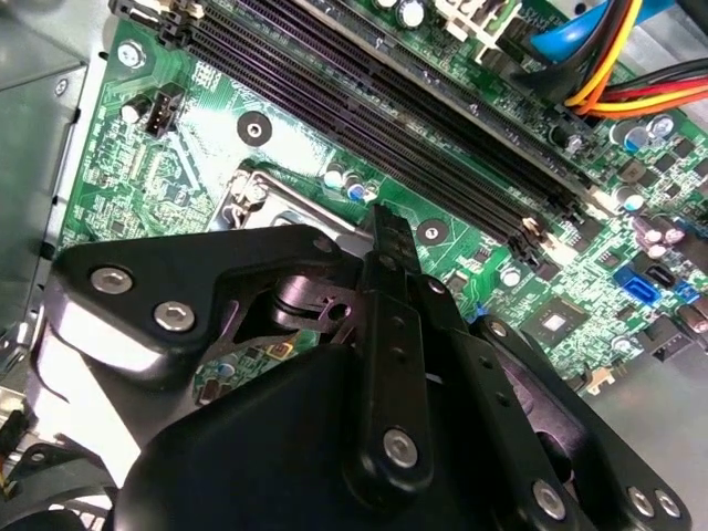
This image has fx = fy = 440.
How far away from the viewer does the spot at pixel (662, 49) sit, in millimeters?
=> 139 mm
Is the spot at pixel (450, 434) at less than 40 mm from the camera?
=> No
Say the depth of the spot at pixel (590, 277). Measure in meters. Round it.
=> 0.18 m
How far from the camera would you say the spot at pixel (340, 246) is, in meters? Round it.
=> 0.13 m
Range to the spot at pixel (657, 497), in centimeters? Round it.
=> 9 cm
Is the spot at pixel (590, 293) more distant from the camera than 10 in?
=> No
